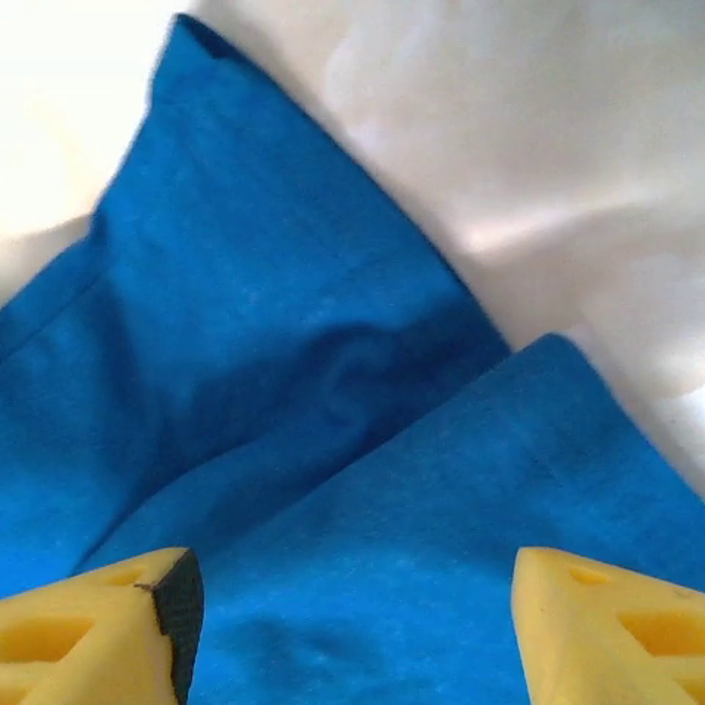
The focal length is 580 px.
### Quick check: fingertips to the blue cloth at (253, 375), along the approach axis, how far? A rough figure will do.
approximately 6 centimetres

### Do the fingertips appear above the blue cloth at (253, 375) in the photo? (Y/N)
N

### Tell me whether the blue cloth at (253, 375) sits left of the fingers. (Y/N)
Y

